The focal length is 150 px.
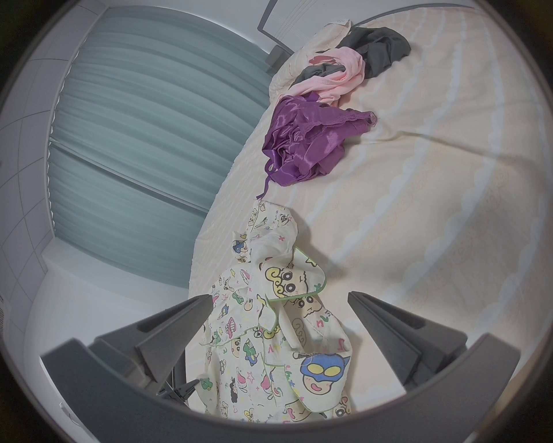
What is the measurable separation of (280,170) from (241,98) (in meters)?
1.360

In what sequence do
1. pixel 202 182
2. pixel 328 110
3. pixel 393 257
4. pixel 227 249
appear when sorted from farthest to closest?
pixel 202 182 → pixel 227 249 → pixel 328 110 → pixel 393 257

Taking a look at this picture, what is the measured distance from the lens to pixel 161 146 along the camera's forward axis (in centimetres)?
110.6

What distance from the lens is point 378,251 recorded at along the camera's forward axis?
5.32 inches

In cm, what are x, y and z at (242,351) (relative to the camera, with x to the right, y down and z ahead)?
(-6.7, 26.0, 23.8)

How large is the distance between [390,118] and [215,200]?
119.6 cm

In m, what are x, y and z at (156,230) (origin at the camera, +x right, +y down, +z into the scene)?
(-1.456, 0.107, 1.516)

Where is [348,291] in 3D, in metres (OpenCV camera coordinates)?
(0.080, 0.076, 0.146)

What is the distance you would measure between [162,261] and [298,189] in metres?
2.316

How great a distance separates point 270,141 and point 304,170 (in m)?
0.147

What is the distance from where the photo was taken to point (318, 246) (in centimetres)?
20.3

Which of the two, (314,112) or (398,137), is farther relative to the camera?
(314,112)

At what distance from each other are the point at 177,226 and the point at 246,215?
1.560m

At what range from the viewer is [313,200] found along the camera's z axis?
9.42 inches

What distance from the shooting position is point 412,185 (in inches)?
4.82

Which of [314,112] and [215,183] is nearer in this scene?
[314,112]

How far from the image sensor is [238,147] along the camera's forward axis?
1.340 metres

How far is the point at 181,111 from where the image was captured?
100.4cm

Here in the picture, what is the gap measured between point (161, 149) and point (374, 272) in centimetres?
171.3

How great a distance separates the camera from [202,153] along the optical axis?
4.173 ft

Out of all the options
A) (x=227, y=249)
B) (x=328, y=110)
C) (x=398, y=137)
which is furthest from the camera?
(x=227, y=249)

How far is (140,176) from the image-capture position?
1.167m

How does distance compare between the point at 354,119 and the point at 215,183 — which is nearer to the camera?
the point at 354,119
